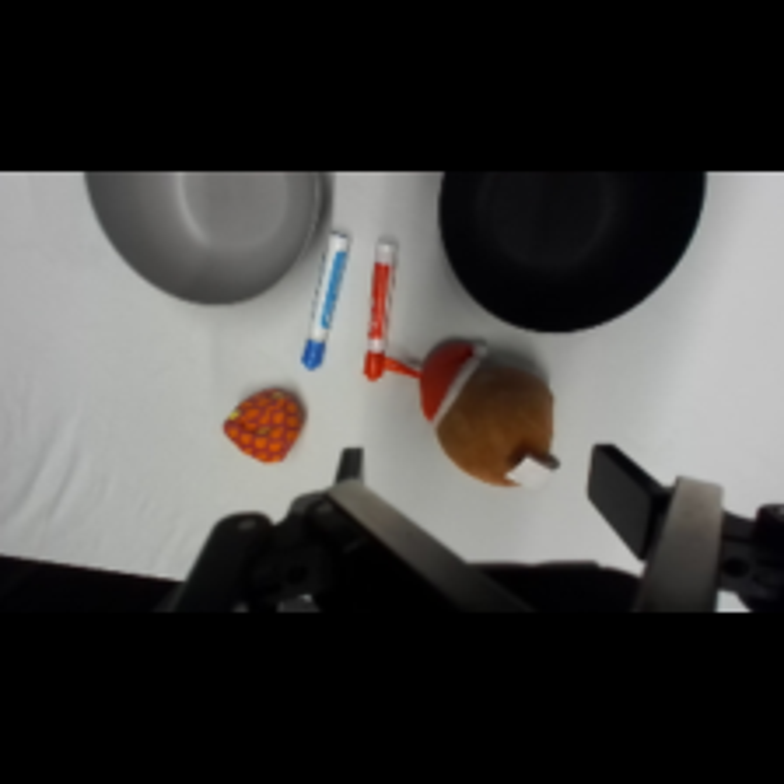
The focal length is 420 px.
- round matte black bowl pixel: (x=572, y=246)
